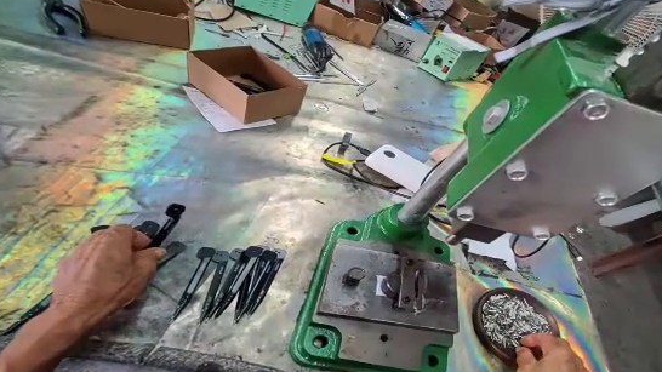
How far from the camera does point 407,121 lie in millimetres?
748

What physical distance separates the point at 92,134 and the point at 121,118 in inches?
1.95

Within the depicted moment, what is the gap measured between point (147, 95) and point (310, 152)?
25.9 cm

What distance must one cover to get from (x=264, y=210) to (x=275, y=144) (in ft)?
0.519

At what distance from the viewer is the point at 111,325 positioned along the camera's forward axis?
0.376m

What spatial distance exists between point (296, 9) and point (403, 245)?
759mm

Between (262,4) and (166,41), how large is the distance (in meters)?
0.272

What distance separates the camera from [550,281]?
0.527 meters

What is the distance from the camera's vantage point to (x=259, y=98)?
0.606 m

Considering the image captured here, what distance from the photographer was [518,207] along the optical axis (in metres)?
0.219

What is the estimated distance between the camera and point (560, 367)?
344mm

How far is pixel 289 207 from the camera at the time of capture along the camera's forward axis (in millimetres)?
516

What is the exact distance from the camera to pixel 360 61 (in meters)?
0.871

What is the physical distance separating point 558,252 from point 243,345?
498 mm

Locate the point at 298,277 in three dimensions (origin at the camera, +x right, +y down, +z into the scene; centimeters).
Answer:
(-3.5, 14.0, 44.9)

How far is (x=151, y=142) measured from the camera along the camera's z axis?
21.54 inches

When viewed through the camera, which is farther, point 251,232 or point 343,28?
point 343,28

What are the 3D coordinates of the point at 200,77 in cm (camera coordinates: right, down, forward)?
(-19.7, -22.2, 63.0)

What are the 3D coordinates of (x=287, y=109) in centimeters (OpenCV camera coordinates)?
(-6.8, -16.7, 64.9)
